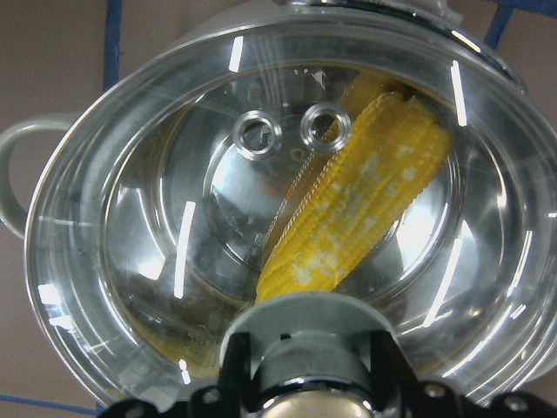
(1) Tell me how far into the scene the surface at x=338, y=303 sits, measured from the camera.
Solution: That's 15.0 cm.
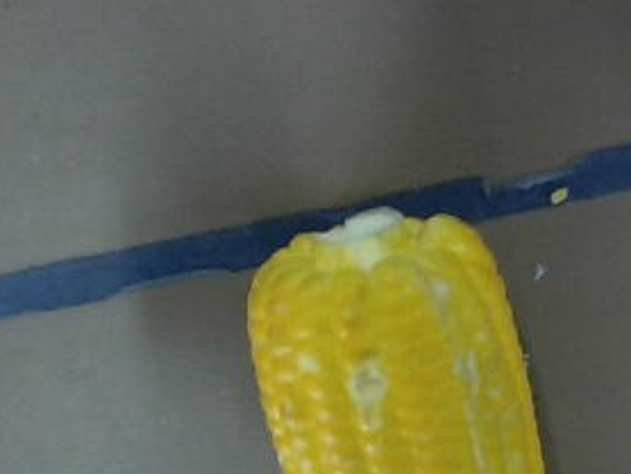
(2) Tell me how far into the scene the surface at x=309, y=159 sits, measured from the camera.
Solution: That's 22.2 cm.
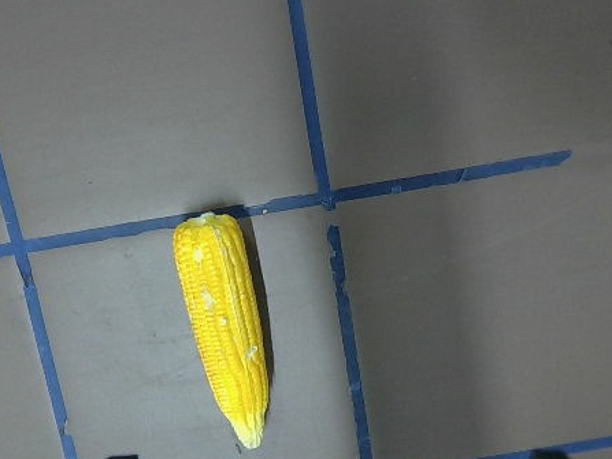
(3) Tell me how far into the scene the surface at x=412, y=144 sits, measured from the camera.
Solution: That's 47.6 cm.
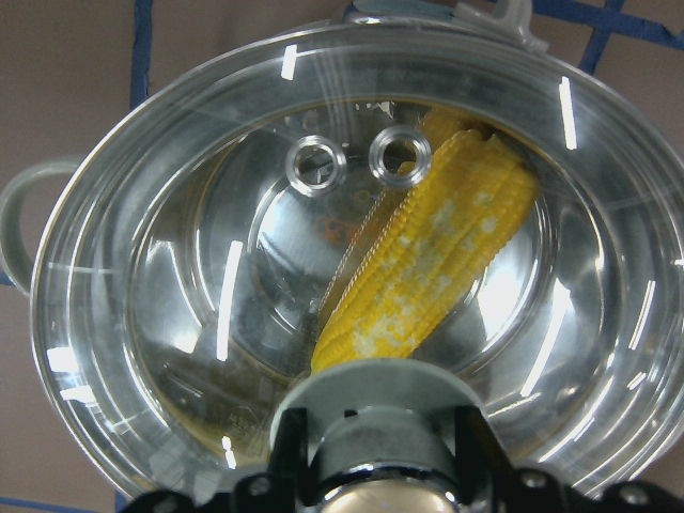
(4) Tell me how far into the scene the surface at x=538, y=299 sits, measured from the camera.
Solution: That's 27.4 cm.
